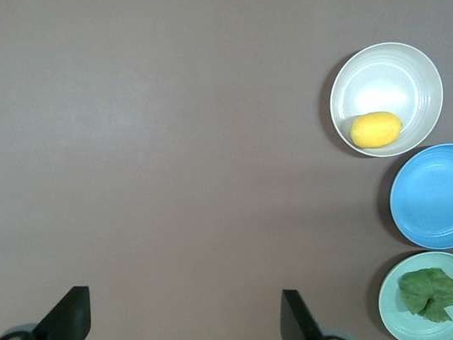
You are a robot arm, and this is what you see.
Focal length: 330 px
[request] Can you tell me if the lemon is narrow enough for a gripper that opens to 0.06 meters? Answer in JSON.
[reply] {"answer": false}
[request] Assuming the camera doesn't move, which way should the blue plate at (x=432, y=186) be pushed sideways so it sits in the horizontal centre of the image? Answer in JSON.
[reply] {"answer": "left"}
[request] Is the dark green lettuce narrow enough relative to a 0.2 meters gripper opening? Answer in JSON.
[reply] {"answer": true}
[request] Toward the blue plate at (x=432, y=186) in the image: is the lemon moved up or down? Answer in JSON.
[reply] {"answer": "down"}
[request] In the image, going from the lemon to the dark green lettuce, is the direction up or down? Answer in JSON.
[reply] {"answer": "down"}
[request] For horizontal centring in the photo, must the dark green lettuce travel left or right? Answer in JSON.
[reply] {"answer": "left"}
